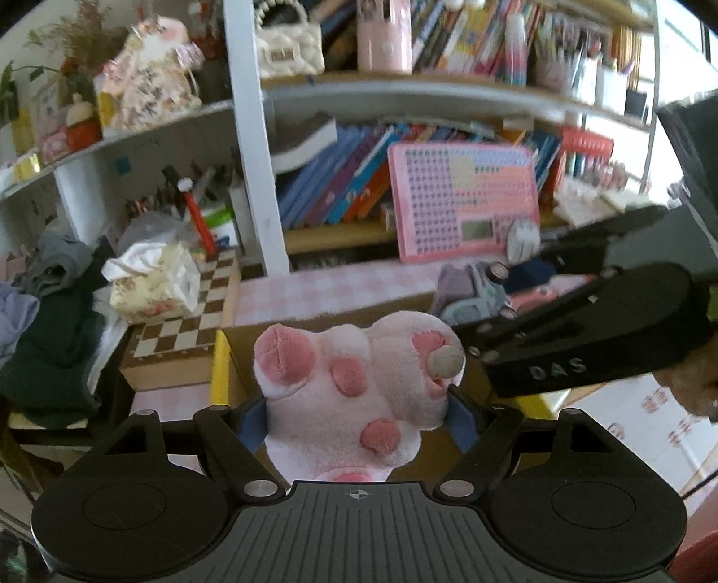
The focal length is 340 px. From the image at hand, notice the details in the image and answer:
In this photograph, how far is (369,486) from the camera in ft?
0.202

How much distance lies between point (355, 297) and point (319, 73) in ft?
1.154

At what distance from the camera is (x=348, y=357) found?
0.125m

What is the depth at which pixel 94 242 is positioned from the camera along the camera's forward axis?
537mm

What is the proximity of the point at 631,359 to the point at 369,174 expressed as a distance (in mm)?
576

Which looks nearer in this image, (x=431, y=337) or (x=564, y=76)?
(x=431, y=337)

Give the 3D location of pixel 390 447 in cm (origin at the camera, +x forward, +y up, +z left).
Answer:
(11.6, -5.1, -1.1)

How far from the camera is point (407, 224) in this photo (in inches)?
22.09

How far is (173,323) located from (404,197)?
41.5cm

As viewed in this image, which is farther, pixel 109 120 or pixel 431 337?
pixel 109 120

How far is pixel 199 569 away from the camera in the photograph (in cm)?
3.6

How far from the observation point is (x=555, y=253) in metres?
0.167

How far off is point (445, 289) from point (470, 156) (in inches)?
19.09

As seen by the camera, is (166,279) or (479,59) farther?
(479,59)

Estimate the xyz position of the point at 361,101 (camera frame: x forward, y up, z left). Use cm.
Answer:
(64.5, 46.3, -0.1)

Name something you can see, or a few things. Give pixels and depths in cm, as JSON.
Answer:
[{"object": "pink plush toy", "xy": [354, 395], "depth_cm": 12.1}, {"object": "toy truck", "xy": [479, 293], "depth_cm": 17.7}, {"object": "cardboard box", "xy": [234, 358], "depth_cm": 30.4}]

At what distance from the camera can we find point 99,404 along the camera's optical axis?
317mm

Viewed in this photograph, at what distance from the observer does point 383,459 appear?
116 millimetres
